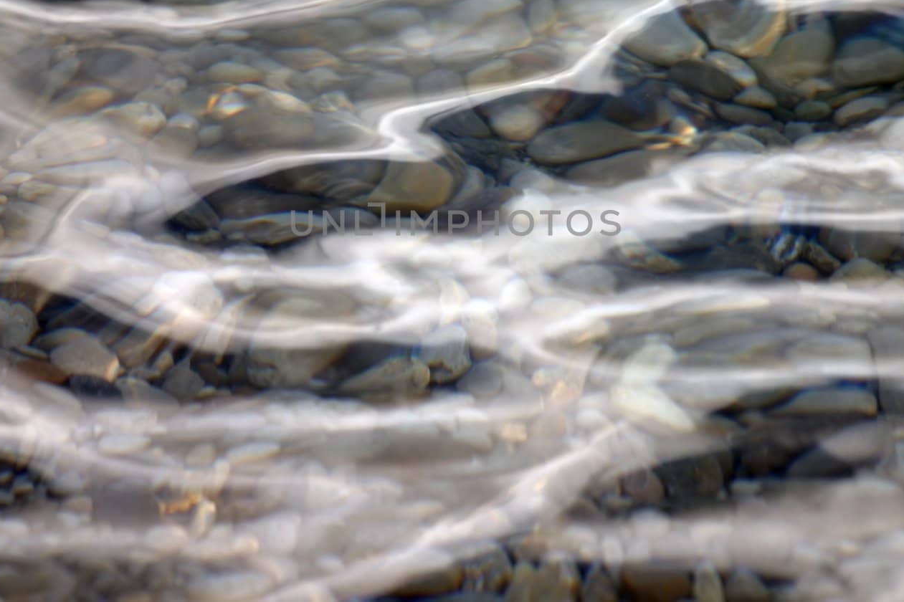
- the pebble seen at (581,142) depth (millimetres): 641
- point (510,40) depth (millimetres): 694
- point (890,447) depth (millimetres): 517
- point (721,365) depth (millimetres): 545
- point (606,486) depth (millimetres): 513
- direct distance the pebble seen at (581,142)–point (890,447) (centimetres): 21
